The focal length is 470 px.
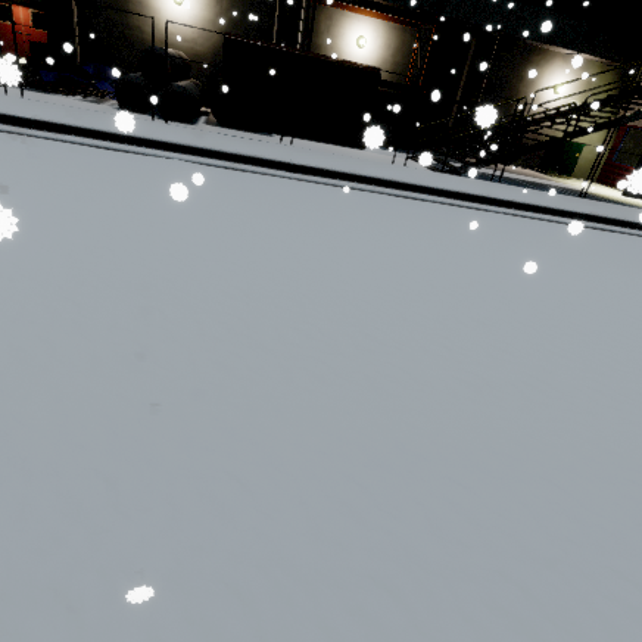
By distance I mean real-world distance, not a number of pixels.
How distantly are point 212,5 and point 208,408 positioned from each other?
20222 millimetres

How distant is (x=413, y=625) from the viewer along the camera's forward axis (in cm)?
182

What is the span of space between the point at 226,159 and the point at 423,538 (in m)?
9.52

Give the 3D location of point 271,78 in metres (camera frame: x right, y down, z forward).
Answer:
(-1.21, -5.87, 12.35)

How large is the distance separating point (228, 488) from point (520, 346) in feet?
11.0

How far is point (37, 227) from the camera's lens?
5.12m

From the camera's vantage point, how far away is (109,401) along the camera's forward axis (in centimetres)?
279

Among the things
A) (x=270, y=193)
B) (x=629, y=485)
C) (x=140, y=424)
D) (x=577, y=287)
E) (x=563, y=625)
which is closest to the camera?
(x=563, y=625)

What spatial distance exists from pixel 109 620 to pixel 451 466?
6.44 ft

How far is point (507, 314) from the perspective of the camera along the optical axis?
5352 mm

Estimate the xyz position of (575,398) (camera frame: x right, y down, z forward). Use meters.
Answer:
(2.11, 0.66, 3.84)

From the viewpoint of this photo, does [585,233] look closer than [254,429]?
No

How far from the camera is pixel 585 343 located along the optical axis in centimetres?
498

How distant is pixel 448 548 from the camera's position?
222cm

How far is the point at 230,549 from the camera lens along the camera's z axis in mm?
2015

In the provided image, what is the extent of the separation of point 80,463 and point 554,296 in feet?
19.5

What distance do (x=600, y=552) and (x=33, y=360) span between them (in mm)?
3518

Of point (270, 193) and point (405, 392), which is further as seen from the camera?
point (270, 193)

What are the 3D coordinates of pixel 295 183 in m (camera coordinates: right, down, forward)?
(-0.52, -2.74, 9.98)

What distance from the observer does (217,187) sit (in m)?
8.35

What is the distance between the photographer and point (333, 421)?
2.98 metres

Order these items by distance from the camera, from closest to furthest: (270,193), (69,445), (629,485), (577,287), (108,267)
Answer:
(69,445) → (629,485) → (108,267) → (577,287) → (270,193)

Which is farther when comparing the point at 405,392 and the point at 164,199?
the point at 164,199
